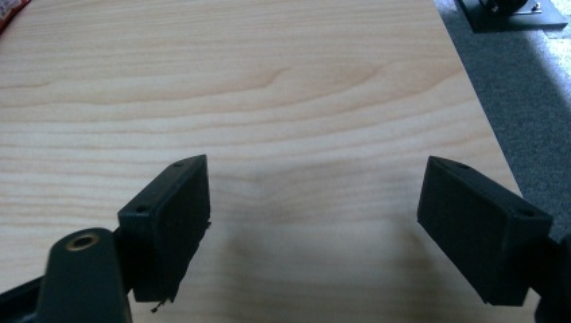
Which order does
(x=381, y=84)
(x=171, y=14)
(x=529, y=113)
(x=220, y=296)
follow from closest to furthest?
1. (x=220, y=296)
2. (x=381, y=84)
3. (x=171, y=14)
4. (x=529, y=113)

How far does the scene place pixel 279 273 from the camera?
0.109 meters

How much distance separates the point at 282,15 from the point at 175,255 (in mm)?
160

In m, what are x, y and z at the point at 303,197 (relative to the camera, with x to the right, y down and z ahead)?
(0.008, 0.015, 0.123)

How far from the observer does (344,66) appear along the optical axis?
0.157 meters

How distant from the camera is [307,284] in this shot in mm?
107

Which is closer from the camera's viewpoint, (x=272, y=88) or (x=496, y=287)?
(x=496, y=287)

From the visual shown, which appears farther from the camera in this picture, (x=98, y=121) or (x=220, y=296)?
(x=98, y=121)

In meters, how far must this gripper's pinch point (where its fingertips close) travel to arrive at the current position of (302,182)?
0.015

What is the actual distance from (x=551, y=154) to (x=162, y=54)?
31.91 inches

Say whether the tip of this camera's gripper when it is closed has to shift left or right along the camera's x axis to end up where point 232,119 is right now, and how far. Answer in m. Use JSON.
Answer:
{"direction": "left", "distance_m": 0.035}

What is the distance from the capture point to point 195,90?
155mm

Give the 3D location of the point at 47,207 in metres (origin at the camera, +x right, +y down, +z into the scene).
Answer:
(-0.103, 0.020, 0.126)

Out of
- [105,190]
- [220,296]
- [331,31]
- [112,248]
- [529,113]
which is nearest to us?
[112,248]

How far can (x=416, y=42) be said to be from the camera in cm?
16.3

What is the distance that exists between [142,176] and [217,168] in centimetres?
3.4

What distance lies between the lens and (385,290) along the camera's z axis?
104 millimetres

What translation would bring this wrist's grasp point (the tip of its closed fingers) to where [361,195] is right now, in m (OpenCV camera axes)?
(0.023, 0.008, 0.010)

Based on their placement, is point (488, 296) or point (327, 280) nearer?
point (488, 296)

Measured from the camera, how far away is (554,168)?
2.046ft

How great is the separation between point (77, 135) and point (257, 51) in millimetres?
104

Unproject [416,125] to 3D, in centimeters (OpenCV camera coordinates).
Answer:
(6.2, -1.7, 13.7)

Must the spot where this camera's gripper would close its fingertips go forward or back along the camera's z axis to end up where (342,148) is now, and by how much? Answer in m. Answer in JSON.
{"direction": "forward", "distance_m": 0.021}

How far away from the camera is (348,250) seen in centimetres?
11.1

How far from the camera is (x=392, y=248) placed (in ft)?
0.363

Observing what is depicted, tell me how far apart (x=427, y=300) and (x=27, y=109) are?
8.29 inches

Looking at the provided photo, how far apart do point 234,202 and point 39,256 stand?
0.081 m
